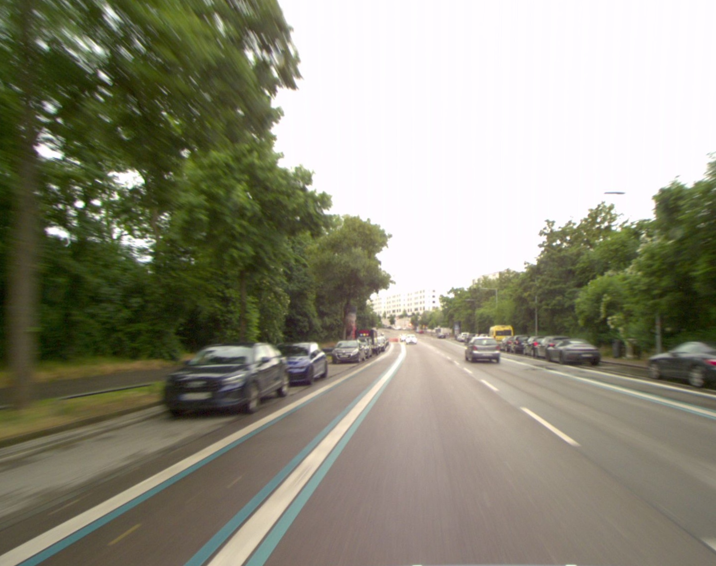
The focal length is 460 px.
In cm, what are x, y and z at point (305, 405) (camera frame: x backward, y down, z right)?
(-1133, 306, -123)

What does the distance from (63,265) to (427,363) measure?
1632cm

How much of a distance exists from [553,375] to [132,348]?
18.7 m

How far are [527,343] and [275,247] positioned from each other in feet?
68.5

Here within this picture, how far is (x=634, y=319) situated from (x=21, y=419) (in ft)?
89.7

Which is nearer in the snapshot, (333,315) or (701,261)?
(701,261)

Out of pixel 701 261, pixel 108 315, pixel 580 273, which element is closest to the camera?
pixel 701 261

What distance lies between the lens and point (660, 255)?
16600 mm

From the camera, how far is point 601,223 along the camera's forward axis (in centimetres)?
4071

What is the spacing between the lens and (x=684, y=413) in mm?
8220

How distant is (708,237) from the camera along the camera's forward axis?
1494cm

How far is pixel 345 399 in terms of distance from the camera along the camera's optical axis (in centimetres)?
1193

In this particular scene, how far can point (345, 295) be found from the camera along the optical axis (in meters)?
43.5

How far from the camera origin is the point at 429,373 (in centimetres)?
1811

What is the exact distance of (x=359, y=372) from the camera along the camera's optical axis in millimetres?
20852

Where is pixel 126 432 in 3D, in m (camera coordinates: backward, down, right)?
(-9.01, 2.86, -4.28)

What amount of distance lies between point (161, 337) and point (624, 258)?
29.2m

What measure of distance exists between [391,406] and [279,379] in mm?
3079

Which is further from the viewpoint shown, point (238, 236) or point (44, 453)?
point (238, 236)

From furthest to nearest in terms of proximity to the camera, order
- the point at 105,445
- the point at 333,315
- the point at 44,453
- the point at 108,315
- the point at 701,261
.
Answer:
the point at 333,315 > the point at 108,315 > the point at 701,261 > the point at 105,445 > the point at 44,453

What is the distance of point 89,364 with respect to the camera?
19.1 meters

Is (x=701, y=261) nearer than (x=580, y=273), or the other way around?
(x=701, y=261)

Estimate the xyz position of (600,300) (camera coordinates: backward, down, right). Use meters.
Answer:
(-26.39, 1.02, 15.04)
